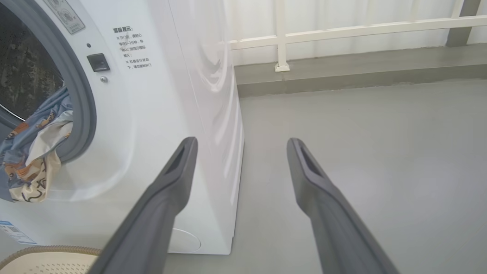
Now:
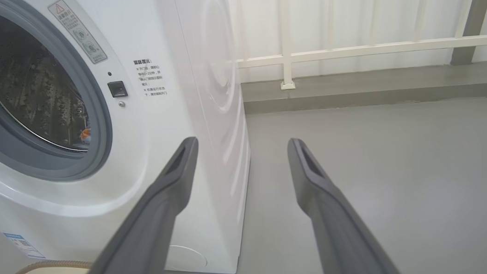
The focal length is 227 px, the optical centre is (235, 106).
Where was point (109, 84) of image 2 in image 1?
[89, 57]
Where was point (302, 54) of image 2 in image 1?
[297, 34]
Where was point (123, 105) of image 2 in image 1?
[105, 80]
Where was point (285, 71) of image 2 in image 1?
[280, 52]
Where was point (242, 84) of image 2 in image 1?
[236, 67]
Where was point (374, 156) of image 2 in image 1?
[368, 137]
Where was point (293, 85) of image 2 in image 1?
[288, 67]
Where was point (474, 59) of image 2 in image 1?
[469, 41]
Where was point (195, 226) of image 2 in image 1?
[187, 207]
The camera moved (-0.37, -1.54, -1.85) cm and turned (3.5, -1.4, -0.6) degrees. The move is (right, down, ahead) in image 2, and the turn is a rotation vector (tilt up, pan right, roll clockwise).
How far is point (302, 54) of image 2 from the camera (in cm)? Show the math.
Match in image 1: (297, 34)
Lens distortion: small
Corrected for the turn = (297, 34) rotated by (-3.5, 1.4, 0.6) degrees = (303, 49)
Disparity in y = 49 − 54 = -5 px, too small to triangulate
Depth ≈ 101.2 cm
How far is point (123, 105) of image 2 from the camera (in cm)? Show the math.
Match in image 1: (105, 80)
Lens distortion: small
Corrected for the turn = (105, 80) rotated by (-3.5, 1.4, 0.6) degrees = (113, 93)
Disparity in y = 93 − 105 = -12 px
Pixels from centre = 93 − 106 = -13 px
Depth = (focal length × move down − pixels from centre × move ahead) ÷ disparity = (227 × (-1.54) − (-13) × (-1.85)) ÷ (-12) = (-349.58 − 24.05) ÷ (-12) = -373.63 ÷ (-12) = 31.1 cm
